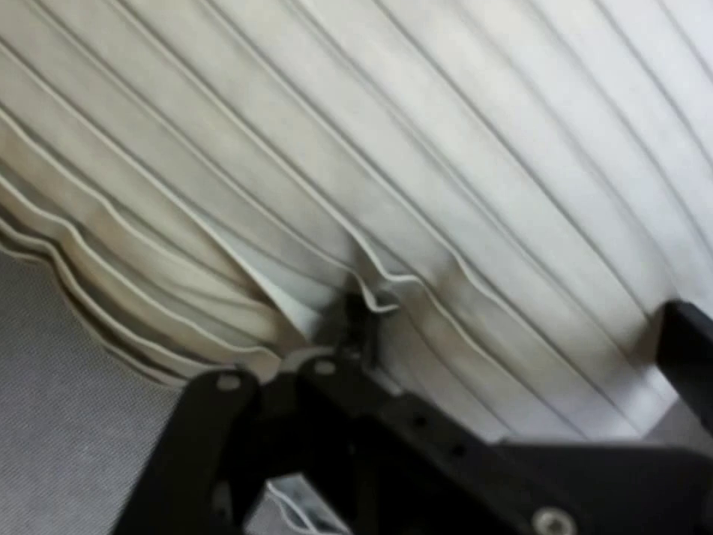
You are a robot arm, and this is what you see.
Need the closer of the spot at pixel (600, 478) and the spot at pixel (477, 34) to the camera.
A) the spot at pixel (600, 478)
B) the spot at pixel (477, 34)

A) the spot at pixel (600, 478)

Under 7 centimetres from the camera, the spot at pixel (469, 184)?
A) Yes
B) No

B) No

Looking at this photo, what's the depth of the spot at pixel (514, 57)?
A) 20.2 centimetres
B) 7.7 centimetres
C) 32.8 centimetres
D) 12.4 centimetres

D) 12.4 centimetres

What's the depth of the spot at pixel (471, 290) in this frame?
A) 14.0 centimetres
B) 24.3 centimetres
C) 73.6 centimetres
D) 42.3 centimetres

A) 14.0 centimetres

